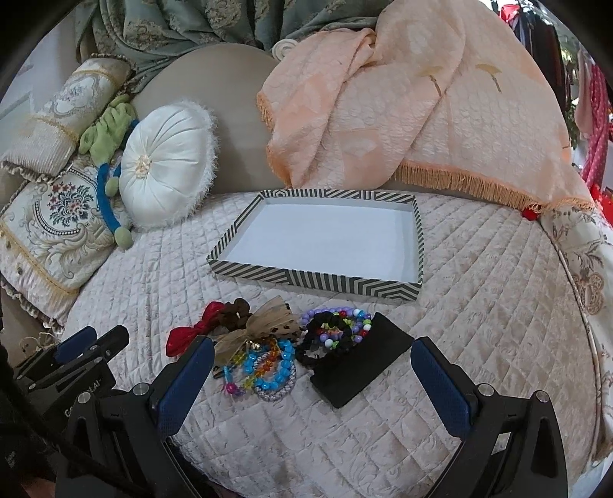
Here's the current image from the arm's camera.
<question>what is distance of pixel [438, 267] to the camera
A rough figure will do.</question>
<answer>32 cm.</answer>
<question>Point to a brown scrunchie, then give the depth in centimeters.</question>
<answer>[234, 308], 27 cm</answer>
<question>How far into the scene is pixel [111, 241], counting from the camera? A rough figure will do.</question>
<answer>54 cm.</answer>
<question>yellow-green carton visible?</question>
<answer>No.</answer>
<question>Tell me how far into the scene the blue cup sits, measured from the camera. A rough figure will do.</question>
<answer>Blue cup not visible.</answer>
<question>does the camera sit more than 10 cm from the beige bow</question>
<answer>Yes.</answer>
